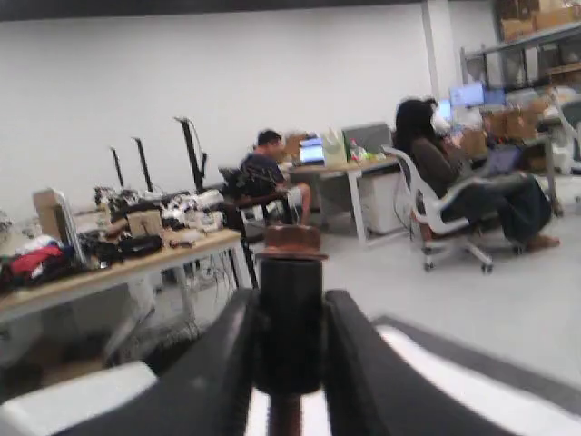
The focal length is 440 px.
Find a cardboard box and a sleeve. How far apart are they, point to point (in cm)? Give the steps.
Cardboard box: at (543, 20), depth ~ 421.9 cm
Sleeve: at (428, 156), depth ~ 279.2 cm
Offset in the image plane ~ 207.2 cm
Depth offset = 421.9 - 279.2 = 142.7 cm
Distance = sqrt(offset in the image plane**2 + depth offset**2) = sqrt(207.2**2 + 142.7**2) = 251.6 cm
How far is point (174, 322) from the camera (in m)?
2.76
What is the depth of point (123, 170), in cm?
352.6
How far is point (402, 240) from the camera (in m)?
3.69
